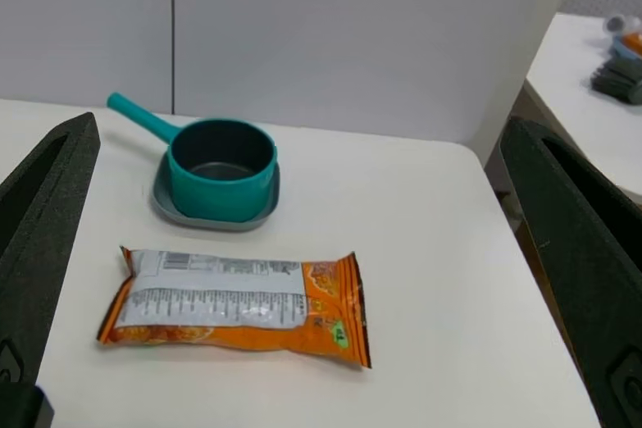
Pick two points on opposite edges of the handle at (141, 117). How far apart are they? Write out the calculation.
Real size: about 8.4 cm
Endpoints: (108, 98), (174, 136)
Apparent size = sqrt((174 - 108)^2 + (136 - 98)^2) = 76 px
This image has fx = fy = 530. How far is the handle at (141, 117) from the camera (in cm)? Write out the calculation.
Distance = focal length * real size / apparent size = 530 * 8.4 / 76 = 58.6 cm
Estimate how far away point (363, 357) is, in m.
0.43
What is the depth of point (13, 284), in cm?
7.6
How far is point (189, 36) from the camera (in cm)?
62.9
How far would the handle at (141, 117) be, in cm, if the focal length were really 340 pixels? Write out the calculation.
Distance = focal length * real size / apparent size = 340 * 8.4 / 76 = 37.6 cm
